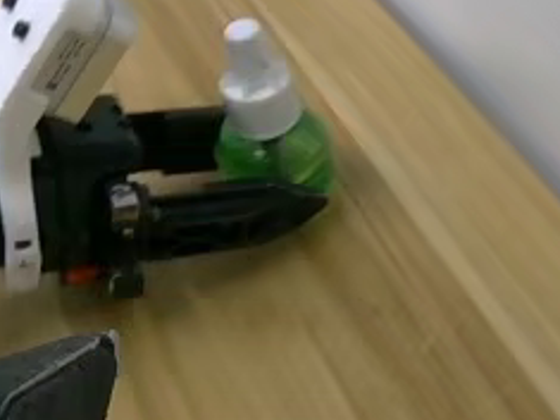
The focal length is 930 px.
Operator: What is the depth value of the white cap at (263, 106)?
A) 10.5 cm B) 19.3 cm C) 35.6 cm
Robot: C) 35.6 cm
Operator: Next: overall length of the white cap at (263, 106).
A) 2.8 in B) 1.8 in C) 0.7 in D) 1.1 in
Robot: B) 1.8 in
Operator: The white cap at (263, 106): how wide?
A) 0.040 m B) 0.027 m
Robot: B) 0.027 m
